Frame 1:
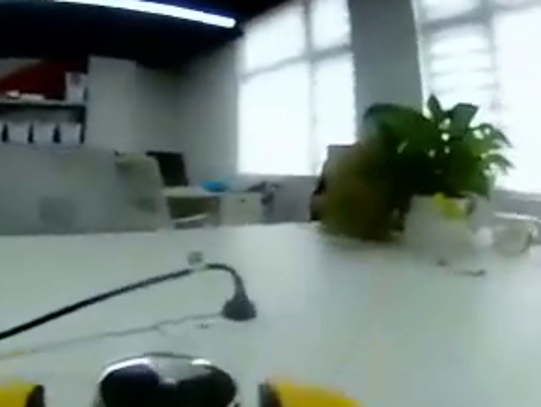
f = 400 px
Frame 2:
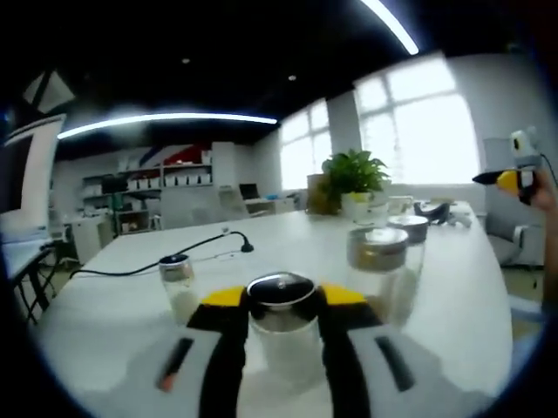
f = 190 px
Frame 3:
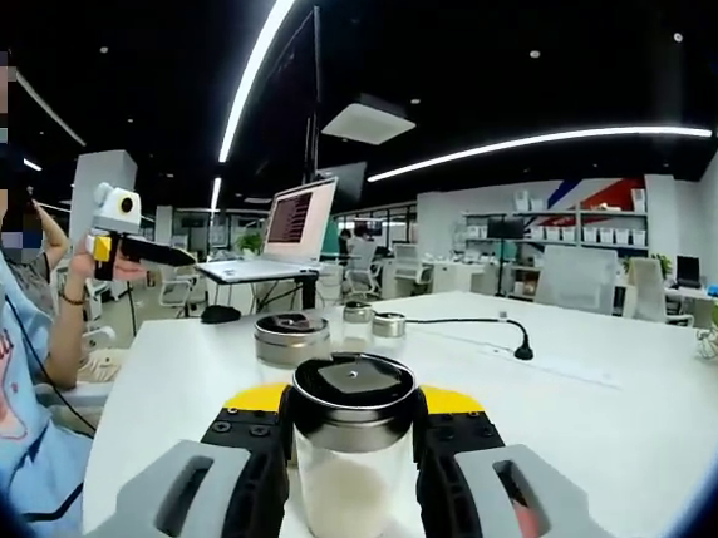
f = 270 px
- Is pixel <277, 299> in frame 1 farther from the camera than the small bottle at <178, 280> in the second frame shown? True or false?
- True
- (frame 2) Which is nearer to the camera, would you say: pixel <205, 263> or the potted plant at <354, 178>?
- Pixel <205, 263>
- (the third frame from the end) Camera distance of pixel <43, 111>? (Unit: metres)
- 4.15 metres
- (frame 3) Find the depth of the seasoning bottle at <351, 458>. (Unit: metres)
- 0.09 metres
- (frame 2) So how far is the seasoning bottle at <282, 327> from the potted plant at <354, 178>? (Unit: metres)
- 0.88 metres
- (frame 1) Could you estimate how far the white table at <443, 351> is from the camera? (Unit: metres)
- 0.34 metres
